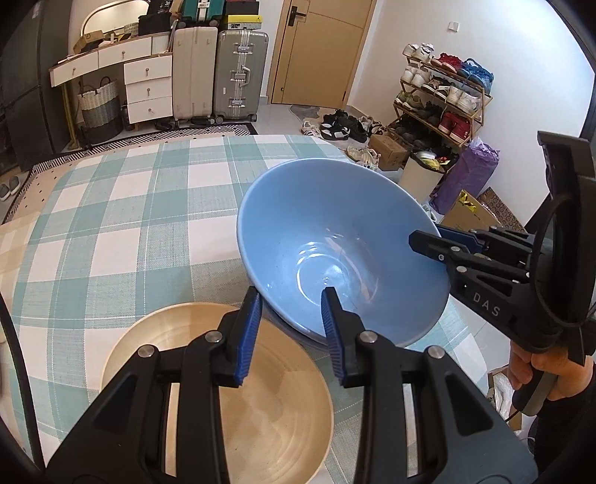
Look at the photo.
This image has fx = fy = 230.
- depth from camera for the wooden bowl near (261,410)
Use millimeters. Tell me briefly.
- About 186 mm.
- Is the shoe rack near (443,101) in excess of 2000 mm from the lens? Write 1 for yes and 0 for no.
- 0
- Compute the depth difference, the spot at pixel (220,249) minus the spot at pixel (328,232). Use millimeters. Tell me briefly.
- 85 mm more distance.
- Let me know the depth of the table near (130,209). Use millimeters. Answer in a sentence.
- The table near (130,209) sits about 330 mm away.
- In this photo, does the blue bowl near (335,242) lie less than 550 mm from the point the shot was taken from? Write 1 for yes and 0 for no.
- 1
